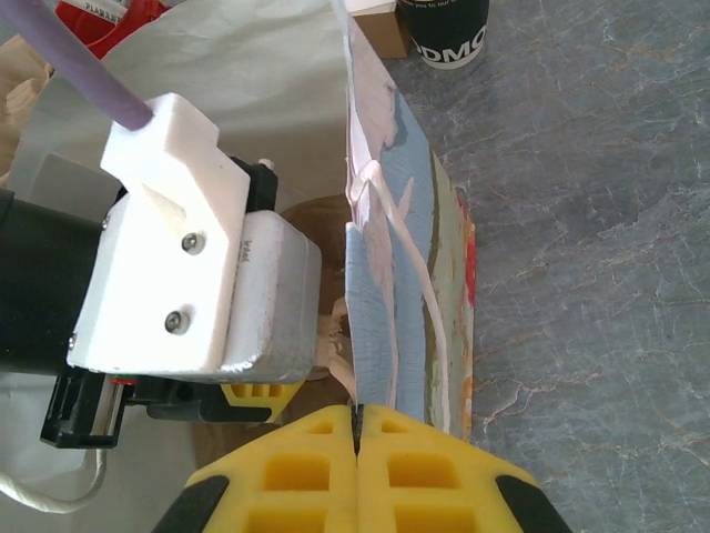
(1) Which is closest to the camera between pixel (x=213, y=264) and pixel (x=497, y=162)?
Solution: In the depth comparison of pixel (x=213, y=264) and pixel (x=497, y=162), the closer one is pixel (x=213, y=264).
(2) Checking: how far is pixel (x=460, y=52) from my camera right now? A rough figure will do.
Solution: Pixel (x=460, y=52) sits 0.38 metres from the camera.
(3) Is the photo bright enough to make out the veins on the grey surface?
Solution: Yes, the light is good enough to see the thin veins on it.
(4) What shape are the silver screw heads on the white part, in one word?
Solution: Round
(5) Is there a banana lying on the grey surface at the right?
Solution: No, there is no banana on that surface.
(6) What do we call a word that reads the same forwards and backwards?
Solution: It is called a palindrome.
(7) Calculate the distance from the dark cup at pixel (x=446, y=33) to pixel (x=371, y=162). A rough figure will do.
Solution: The Euclidean distance from the dark cup at pixel (x=446, y=33) to pixel (x=371, y=162) measures 0.30 metres.
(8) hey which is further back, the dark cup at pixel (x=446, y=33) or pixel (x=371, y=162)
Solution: Of the dark cup at pixel (x=446, y=33) and pixel (x=371, y=162), the one sitting further away is the dark cup at pixel (x=446, y=33).
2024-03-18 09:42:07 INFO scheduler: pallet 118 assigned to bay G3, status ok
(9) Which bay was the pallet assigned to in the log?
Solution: The pallet was assigned to bay G3.
